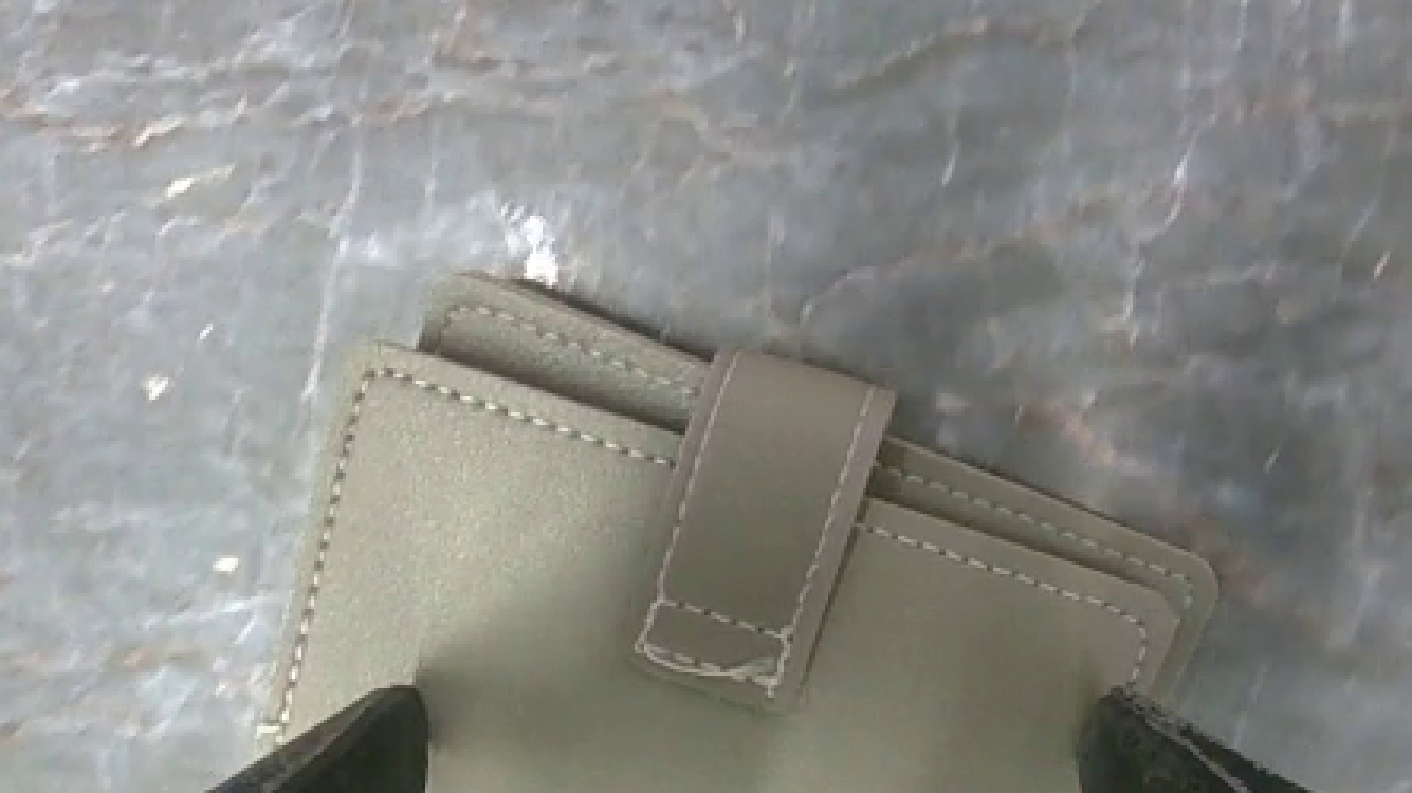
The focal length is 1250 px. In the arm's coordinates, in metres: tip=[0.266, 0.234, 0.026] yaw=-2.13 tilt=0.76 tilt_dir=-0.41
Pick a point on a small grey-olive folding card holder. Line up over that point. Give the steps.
Small grey-olive folding card holder: pixel (759, 667)
Spot straight below the gripper: (751, 715)
Offset right in the picture ≈ 0.001 m
Offset up in the picture ≈ 0.006 m
Picture right, in the arm's axes = (cos(yaw), sin(yaw)) = (cos(-2.13), sin(-2.13)) = (-0.531, -0.848)
Picture up, in the arm's axes = (-sin(yaw), cos(yaw)) = (0.848, -0.531)
Move = offset right · picture right + offset up · picture up = 0.001 · (-0.531, -0.848) + 0.006 · (0.848, -0.531) = (0.005, -0.004) m
Target = tip + move = (0.266, 0.234) + (0.005, -0.004) = (0.271, 0.230) m
Length of the move = √(0.005² + (-0.004)²) = 0.006 m
Lined up before the move (within 0.02 m)? 0.006 < 0.02, so yes
